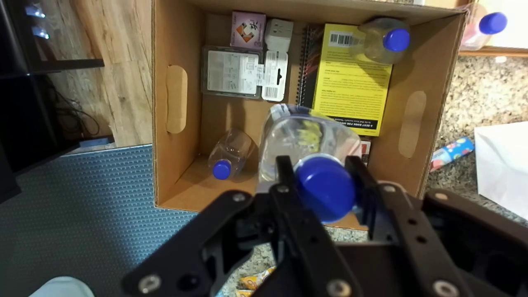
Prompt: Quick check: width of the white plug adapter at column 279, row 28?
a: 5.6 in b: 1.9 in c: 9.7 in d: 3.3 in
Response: b

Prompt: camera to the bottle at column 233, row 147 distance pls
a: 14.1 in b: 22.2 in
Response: b

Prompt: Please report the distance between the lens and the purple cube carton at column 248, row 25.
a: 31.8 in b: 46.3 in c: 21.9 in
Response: c

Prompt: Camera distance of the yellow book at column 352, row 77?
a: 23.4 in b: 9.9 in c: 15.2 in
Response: a

